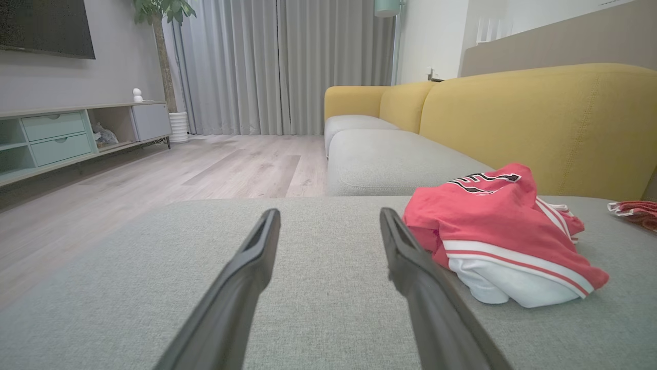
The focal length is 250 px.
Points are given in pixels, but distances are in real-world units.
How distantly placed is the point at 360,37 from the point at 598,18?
9.978 feet

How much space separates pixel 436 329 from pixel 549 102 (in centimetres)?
94.5

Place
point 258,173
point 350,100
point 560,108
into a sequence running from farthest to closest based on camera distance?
point 350,100 → point 258,173 → point 560,108

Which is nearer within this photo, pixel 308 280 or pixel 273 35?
pixel 308 280

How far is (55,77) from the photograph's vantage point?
70.15 inches

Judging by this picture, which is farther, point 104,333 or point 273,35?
point 273,35

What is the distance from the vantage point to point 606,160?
2.051ft

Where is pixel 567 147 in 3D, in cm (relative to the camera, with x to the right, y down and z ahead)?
(64.9, -13.2, 65.4)

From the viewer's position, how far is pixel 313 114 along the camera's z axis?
372.8 cm

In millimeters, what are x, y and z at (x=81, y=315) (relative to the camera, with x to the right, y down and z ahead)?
(-241, 117, 231)

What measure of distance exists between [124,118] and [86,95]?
32.7 centimetres

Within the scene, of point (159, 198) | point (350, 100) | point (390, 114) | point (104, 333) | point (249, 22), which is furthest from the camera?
point (249, 22)

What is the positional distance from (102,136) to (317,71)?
2619 mm

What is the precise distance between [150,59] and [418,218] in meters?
3.727

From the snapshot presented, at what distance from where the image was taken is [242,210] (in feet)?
1.441

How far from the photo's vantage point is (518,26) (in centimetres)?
154.1

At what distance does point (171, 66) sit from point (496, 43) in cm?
376.5

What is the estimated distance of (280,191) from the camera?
157.3 cm

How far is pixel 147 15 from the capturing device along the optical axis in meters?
2.643

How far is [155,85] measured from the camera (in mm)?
2931

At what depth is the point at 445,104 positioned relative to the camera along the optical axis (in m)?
1.342

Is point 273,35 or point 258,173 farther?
point 273,35

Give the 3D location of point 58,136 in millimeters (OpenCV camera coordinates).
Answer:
(-1752, -387, 1536)
